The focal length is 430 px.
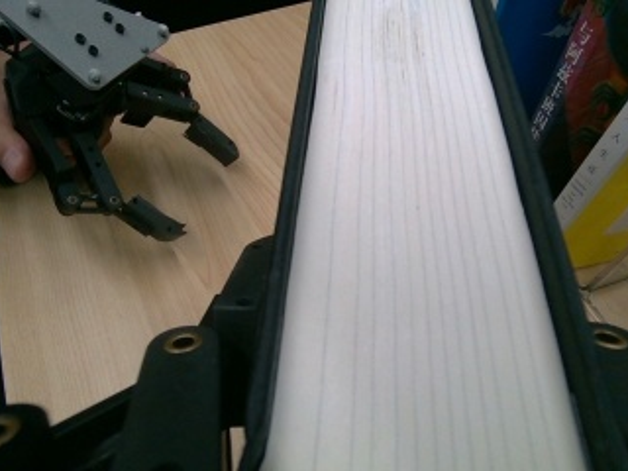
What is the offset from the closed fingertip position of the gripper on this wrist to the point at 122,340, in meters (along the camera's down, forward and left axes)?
(0.058, 0.154, 0.131)

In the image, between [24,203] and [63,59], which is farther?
[24,203]

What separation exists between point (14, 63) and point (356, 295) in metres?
0.27

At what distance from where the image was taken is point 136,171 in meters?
0.35

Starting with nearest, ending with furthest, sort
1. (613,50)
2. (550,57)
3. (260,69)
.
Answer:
(613,50)
(550,57)
(260,69)

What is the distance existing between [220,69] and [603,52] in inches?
13.41

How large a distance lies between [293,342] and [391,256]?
21mm

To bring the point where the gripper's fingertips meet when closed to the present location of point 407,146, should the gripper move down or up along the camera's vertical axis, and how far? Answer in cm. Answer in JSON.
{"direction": "up", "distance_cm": 2.4}

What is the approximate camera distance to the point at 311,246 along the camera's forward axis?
73 mm

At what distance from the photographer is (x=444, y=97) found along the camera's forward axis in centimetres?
8.9

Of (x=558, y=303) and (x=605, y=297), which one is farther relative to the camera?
(x=605, y=297)

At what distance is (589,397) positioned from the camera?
55 mm

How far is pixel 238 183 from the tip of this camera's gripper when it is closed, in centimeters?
24.6

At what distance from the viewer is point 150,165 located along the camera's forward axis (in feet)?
1.16

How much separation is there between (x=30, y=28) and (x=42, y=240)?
16.0cm

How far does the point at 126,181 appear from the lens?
34.4 cm

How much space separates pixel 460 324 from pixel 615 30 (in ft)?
0.65

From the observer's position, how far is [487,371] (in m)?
0.06

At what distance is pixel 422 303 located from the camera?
2.59 inches

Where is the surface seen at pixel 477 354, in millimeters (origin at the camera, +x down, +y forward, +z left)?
(17, 61, -24)

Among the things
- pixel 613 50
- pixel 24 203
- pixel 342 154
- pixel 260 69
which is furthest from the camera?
pixel 260 69

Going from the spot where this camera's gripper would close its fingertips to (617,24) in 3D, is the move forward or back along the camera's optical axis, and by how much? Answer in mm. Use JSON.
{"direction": "forward", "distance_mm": 72}

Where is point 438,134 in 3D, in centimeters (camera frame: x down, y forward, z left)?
(-2.0, 8.4, -2.5)

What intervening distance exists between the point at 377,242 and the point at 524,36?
0.24 meters

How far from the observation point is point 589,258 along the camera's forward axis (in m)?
0.28

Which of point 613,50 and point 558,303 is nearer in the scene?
point 558,303

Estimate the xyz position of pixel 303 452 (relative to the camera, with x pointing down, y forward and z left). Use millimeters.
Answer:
(28, 56, 1)
